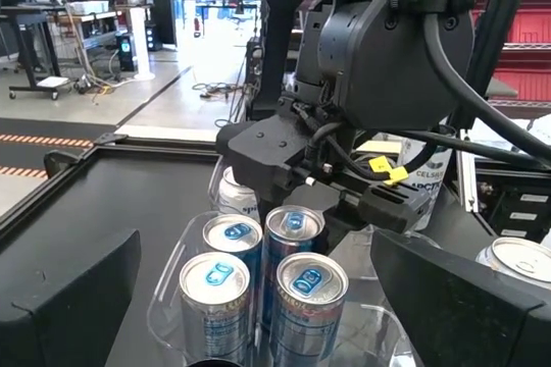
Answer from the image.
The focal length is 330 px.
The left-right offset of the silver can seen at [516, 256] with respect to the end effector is twenty-four centimetres right.
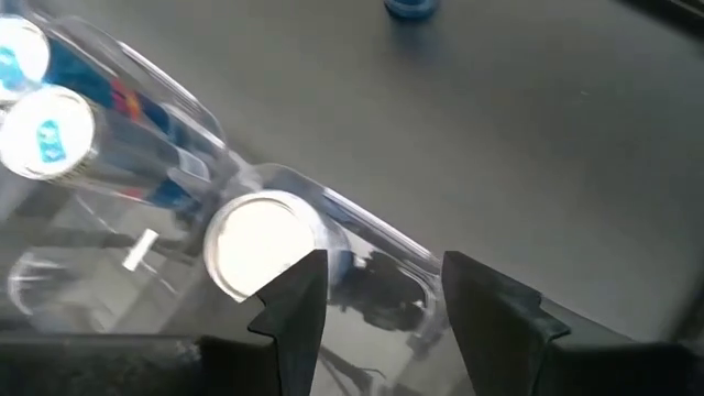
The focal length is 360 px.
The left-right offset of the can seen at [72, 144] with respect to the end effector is sixteen centimetres left.
